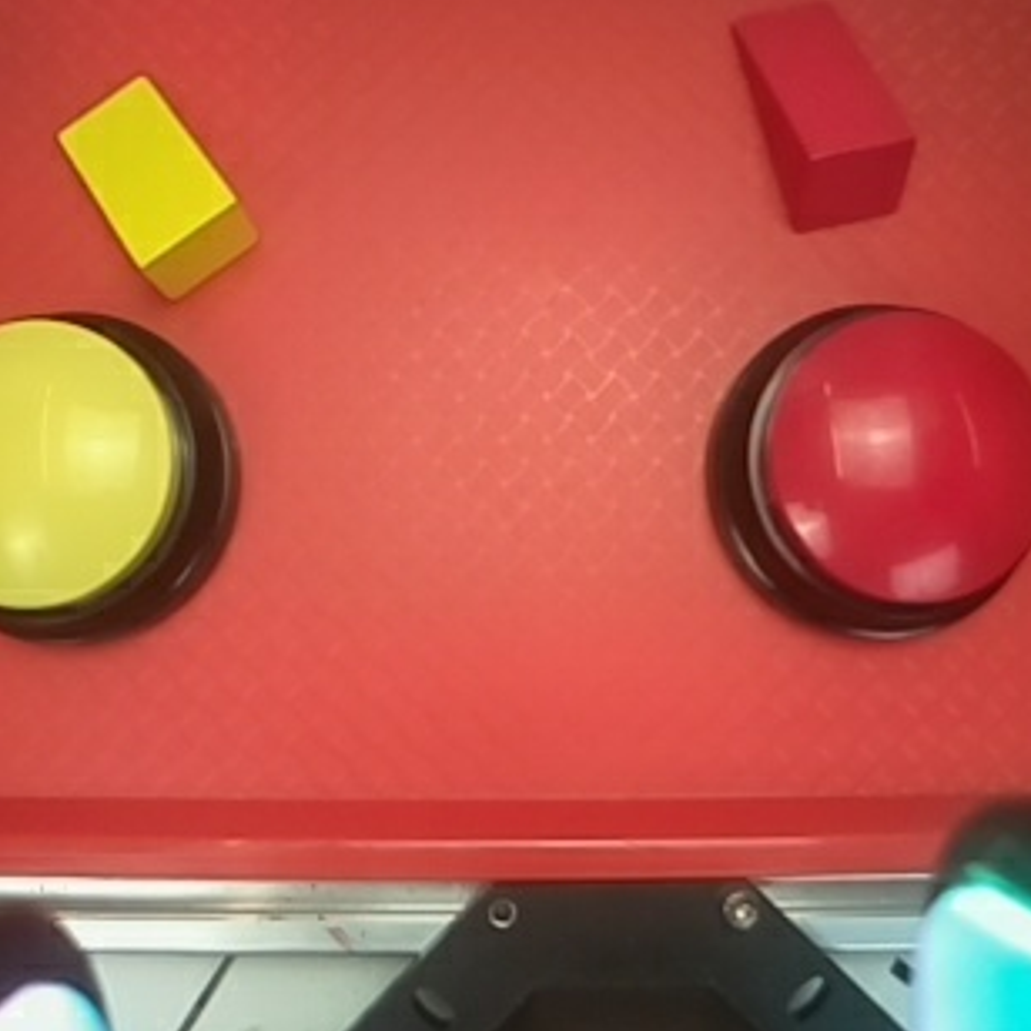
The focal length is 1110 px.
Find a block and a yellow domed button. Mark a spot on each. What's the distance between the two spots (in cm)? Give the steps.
Block: at (172, 209), depth: about 27.8 cm
Yellow domed button: at (38, 446), depth: about 25.8 cm
Offset across the image: about 6.8 cm
Depth offset = 27.8 - 25.8 = 2.0 cm
Distance = sqrt(offset across the image^2 + depth offset^2) = sqrt(6.8^2 + 2.0^2) = 7.1 cm
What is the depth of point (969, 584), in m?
0.28
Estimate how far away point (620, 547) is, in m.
0.30
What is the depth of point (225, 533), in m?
0.29
